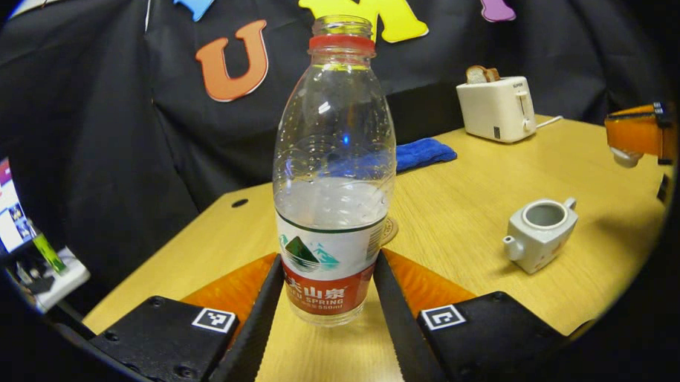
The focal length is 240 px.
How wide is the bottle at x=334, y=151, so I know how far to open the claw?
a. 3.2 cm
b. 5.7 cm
b.
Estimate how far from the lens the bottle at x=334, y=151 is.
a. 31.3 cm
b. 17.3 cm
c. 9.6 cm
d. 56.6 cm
c.
